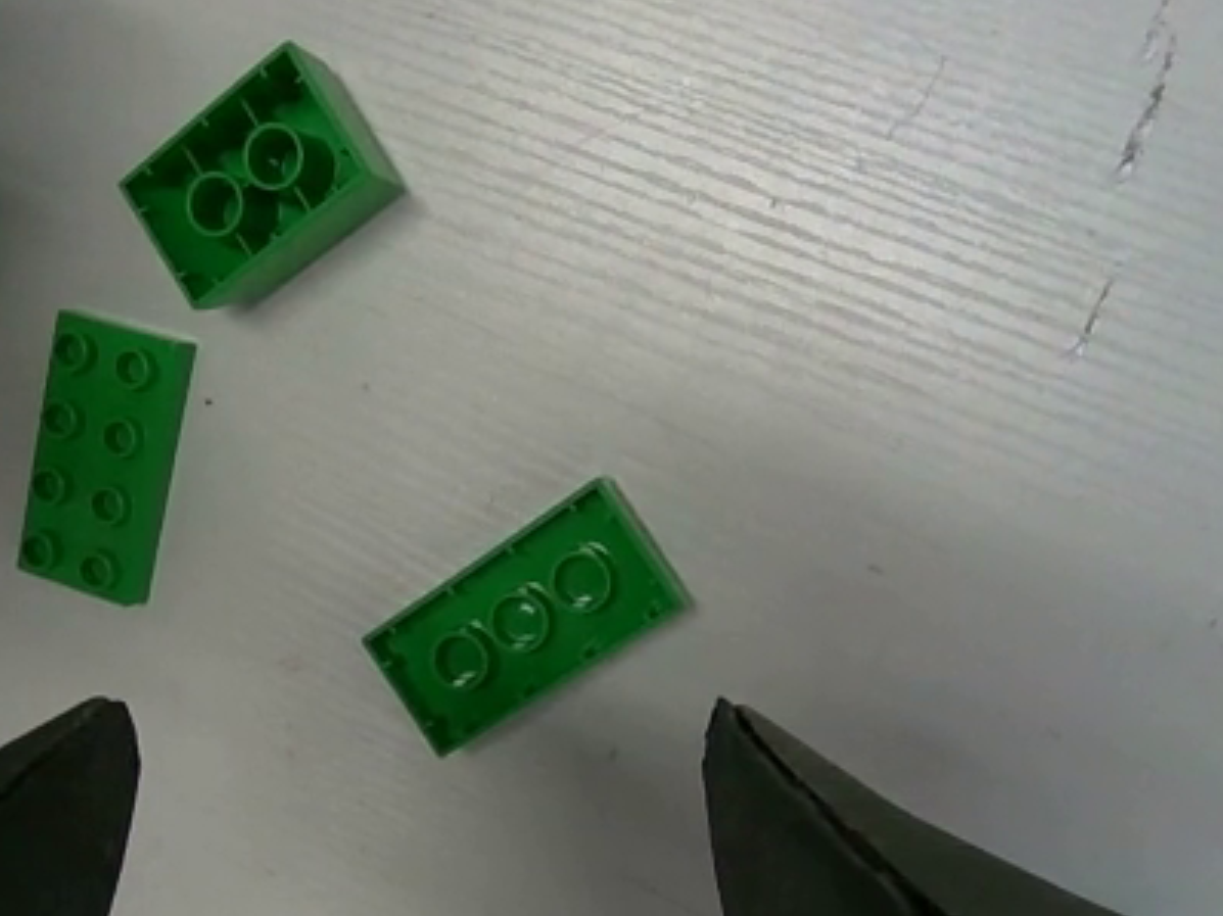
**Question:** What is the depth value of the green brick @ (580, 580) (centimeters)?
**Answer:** 25 centimeters

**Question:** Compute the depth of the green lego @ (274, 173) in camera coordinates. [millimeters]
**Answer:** 247 millimeters

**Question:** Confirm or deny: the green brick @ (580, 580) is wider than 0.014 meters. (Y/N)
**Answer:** Y

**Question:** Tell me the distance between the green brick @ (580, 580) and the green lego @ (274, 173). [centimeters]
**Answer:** 11 centimeters

